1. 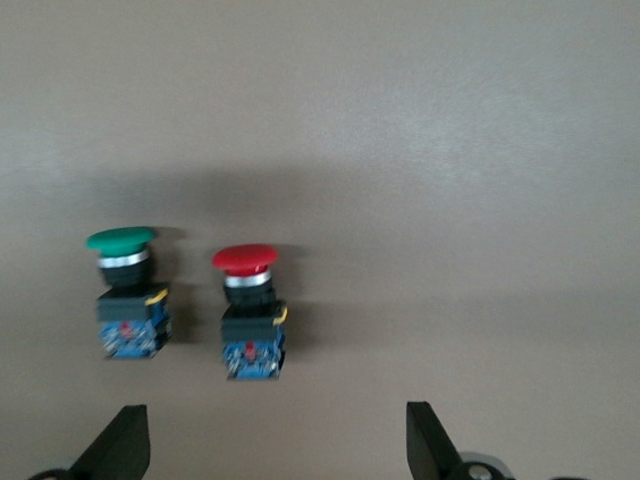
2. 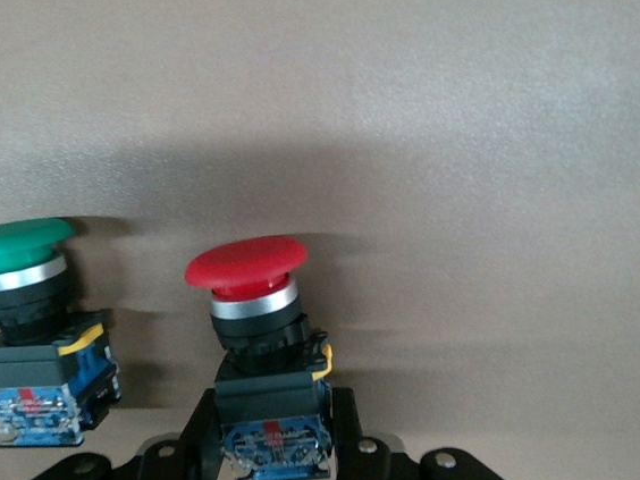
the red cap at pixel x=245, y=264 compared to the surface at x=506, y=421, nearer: red cap at pixel x=245, y=264
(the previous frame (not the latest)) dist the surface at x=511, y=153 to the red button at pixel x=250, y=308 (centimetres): 18.0
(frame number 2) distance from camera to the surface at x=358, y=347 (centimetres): 16.6
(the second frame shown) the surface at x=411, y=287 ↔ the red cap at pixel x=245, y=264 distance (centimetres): 6.1
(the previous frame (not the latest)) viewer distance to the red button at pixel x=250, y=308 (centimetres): 26.3
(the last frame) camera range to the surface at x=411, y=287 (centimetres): 15.9
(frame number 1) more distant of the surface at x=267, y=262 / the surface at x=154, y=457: surface at x=154, y=457
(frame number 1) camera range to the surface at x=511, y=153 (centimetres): 26.3
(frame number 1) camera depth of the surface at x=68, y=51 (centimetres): 26.6
